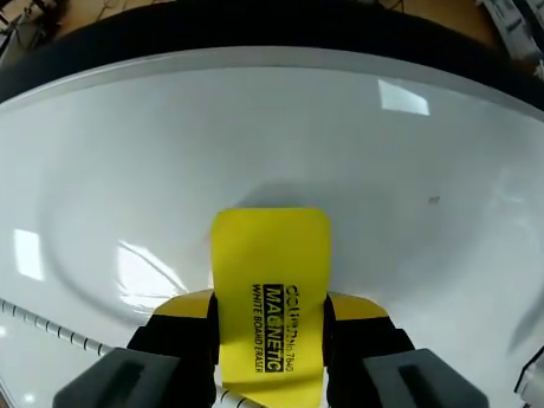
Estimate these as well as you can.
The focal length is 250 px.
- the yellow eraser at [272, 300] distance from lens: 3.7 in.
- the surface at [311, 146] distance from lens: 5.2 in.
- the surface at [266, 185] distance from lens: 5.2 in.
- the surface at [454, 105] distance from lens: 5.4 in.
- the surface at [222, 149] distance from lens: 5.2 in.
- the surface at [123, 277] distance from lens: 5.0 in.
